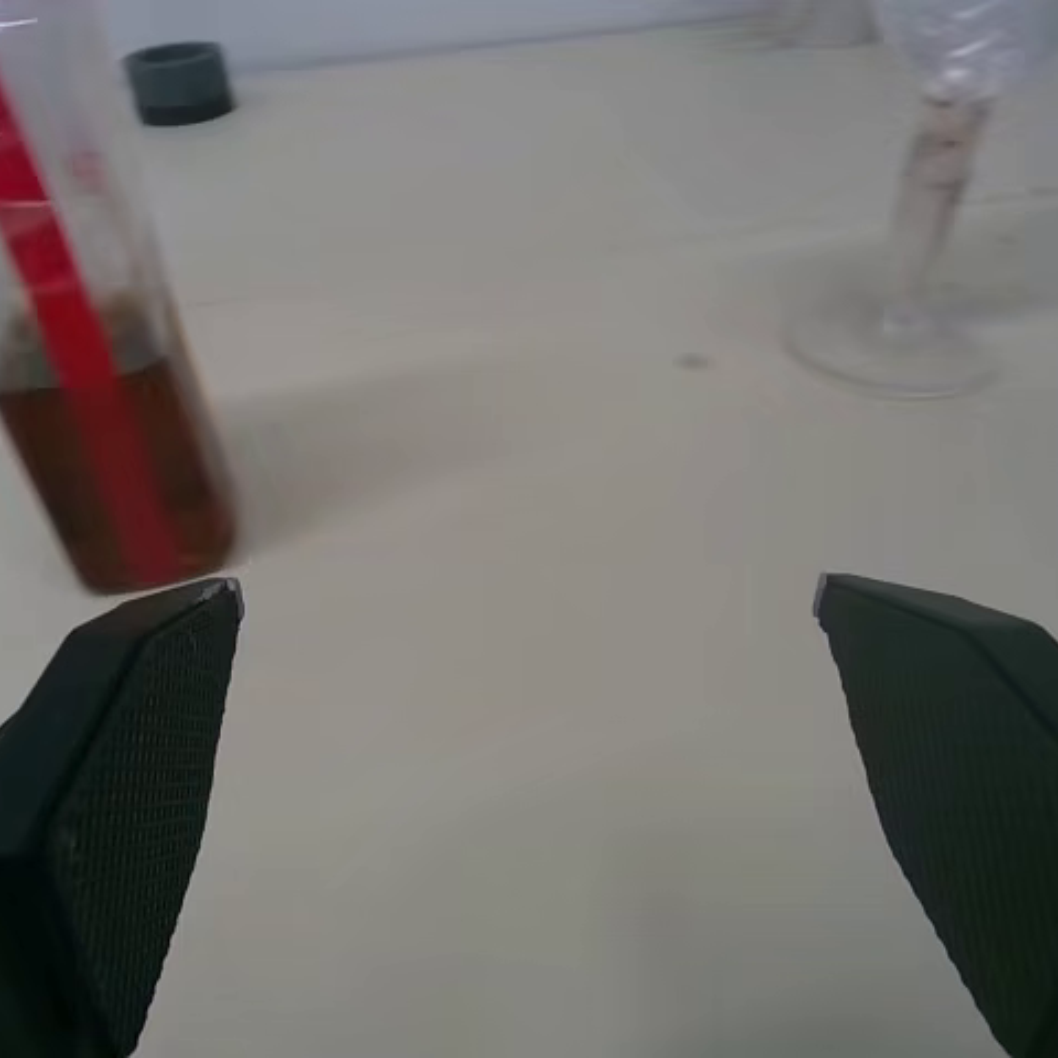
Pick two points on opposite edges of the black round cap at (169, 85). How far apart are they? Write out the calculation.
Physical size ≈ 5.9 cm
Opposite edges: (133, 94), (226, 72)
Size in pixels = √((226 − 133)² + (94 − 72)²) = 96 px
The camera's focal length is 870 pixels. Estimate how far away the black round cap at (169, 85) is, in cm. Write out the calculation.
Depth = focal length × physical size ÷ size in pixels = 870 × 5.9 ÷ 96 = 53.5 cm
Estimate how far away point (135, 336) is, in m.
0.19
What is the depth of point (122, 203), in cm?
18.0
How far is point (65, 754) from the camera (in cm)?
6.2
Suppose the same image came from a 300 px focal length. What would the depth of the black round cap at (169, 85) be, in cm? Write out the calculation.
Depth = focal length × physical size ÷ size in pixels = 300 × 5.9 ÷ 96 = 18.4 cm
